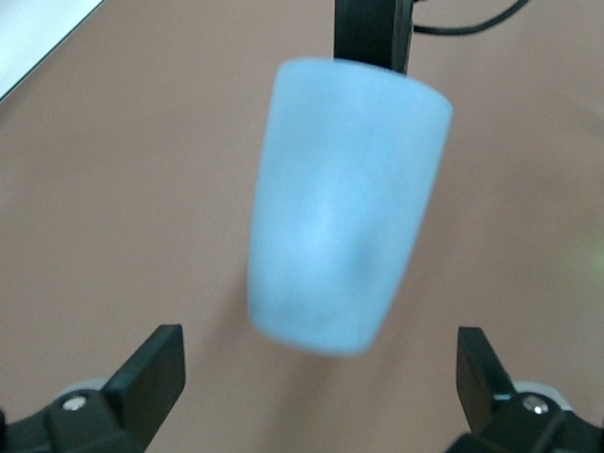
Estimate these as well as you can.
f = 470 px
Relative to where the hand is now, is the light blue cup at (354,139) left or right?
Right, judging by the image.
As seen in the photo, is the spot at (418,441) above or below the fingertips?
In the photo, the spot at (418,441) is below the fingertips.
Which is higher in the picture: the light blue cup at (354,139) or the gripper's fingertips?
In the picture, the light blue cup at (354,139) appears higher than the gripper's fingertips.
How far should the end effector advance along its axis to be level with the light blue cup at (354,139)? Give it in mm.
48 mm from the fingertips.
